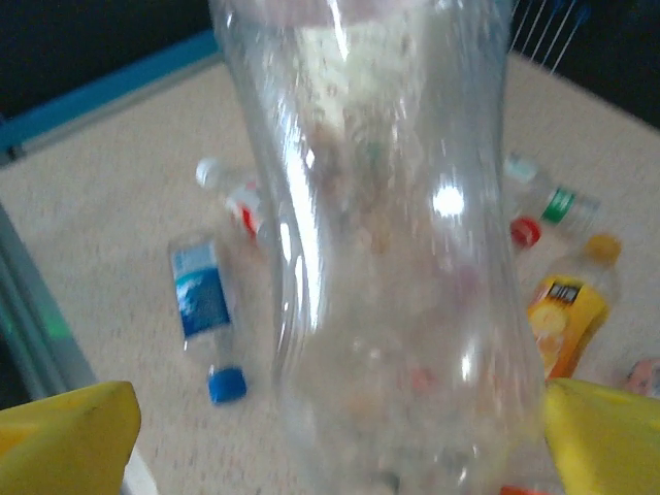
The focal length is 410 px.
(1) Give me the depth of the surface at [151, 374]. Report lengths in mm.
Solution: approximately 374mm
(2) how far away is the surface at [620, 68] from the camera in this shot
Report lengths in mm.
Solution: approximately 521mm
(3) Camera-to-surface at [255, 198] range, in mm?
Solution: approximately 400mm
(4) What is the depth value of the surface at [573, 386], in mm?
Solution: approximately 84mm
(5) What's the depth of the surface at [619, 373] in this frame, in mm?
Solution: approximately 370mm
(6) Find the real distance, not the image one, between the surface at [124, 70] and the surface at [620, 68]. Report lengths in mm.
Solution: approximately 711mm
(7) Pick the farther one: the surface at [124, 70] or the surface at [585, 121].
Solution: the surface at [124, 70]
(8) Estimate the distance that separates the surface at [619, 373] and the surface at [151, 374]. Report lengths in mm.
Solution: approximately 435mm
